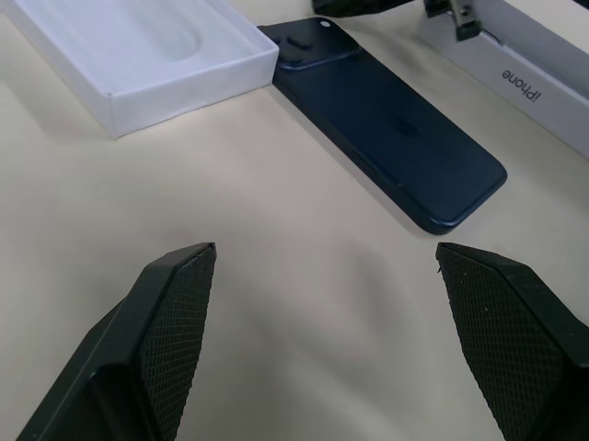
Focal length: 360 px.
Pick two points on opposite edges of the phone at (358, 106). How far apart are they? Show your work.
Physical size ~ 15.2 cm
Endpoints: (266, 26), (475, 208)
Size in the image = sqrt((475 - 266)**2 + (208 - 26)**2) = 277 px
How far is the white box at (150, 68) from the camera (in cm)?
16.1
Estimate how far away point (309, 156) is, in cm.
16.9
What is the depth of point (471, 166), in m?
0.189
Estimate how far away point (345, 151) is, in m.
0.175
